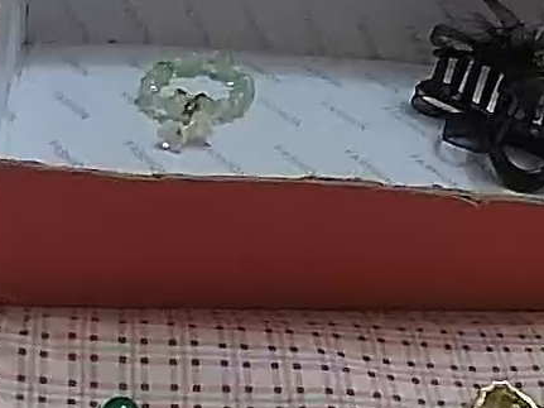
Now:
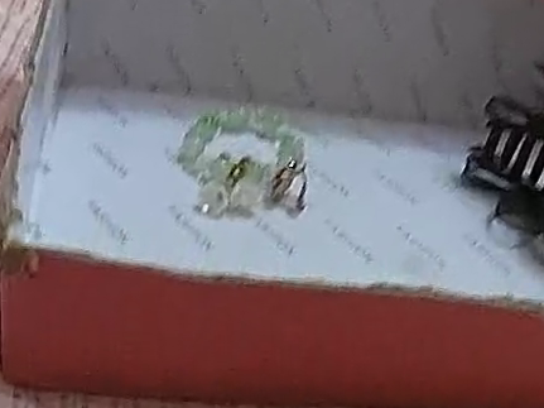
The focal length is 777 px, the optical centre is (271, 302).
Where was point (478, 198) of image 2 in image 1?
[427, 123]
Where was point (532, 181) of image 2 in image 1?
[480, 106]
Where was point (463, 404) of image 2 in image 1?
[409, 300]
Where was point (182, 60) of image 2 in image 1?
[137, 12]
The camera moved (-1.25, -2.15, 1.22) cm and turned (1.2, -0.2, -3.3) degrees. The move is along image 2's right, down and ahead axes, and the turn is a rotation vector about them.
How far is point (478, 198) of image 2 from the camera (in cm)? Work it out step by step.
In image 1: (427, 123)
Lens distortion: too large to triangulate
Depth ≈ 29.5 cm
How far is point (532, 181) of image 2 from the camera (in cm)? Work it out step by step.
In image 1: (480, 106)
Lens distortion: too large to triangulate
Depth ≈ 28.6 cm
